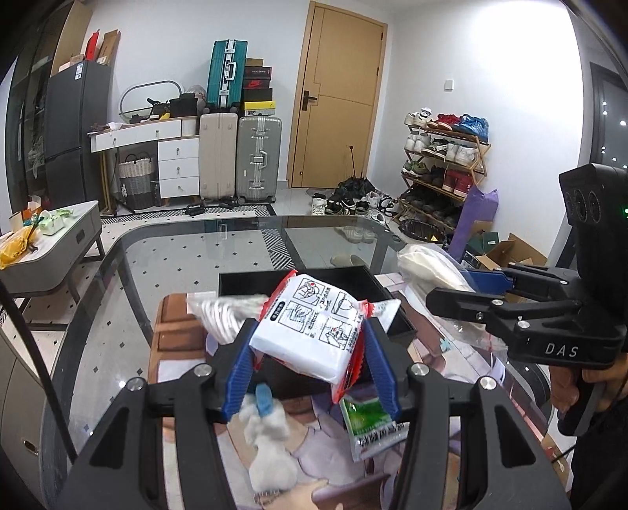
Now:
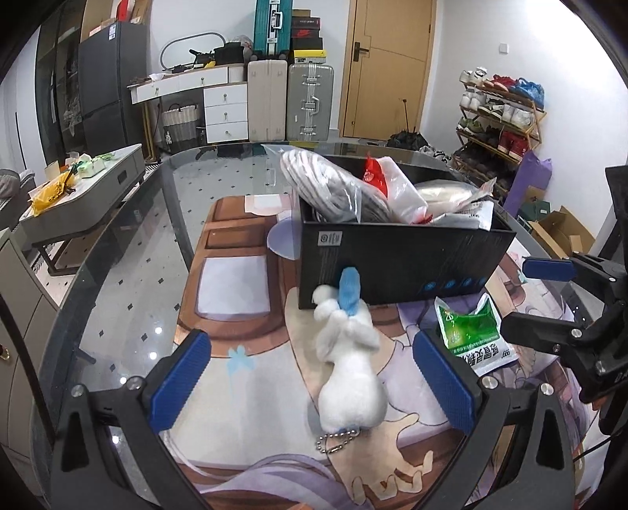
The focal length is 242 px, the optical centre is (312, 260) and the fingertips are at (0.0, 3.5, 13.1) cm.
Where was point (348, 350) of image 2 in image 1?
[265, 440]
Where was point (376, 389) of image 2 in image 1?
[288, 466]
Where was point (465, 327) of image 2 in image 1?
[366, 413]
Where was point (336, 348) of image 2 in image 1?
[258, 438]
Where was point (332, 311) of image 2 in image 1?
[250, 416]
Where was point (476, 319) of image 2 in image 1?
[379, 404]
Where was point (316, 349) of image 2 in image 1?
[245, 438]
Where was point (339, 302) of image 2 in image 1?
[257, 406]
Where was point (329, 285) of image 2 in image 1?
[250, 393]
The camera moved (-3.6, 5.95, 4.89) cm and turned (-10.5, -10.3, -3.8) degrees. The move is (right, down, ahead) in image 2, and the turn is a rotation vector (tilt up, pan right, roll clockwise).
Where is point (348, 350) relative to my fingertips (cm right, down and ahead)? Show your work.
Match in image 1: (265, 440)
Lens distortion: too large to triangulate
Estimated depth ~ 12.6 cm
Right of the camera ~ 2.0 cm
Down from the camera ~ 5.0 cm
Offset = (right, down, depth) - fingertips = (2.0, 5.0, 12.6) - (0.0, 3.5, 13.1) = (2.0, 1.5, -0.5) cm
If I closed now, would that point be between the fingertips? maybe
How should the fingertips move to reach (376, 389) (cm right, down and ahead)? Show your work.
Match in image 1: (288, 466)
Lens distortion: too large to triangulate
Estimated depth ~ 11.2 cm
Right of the camera ~ 3.4 cm
Down from the camera ~ 6.9 cm
Offset = (right, down, depth) - fingertips = (3.4, 6.9, 11.2) - (0.0, 3.5, 13.1) = (3.4, 3.4, -1.9) cm
If I closed now, would that point be between the fingertips? no
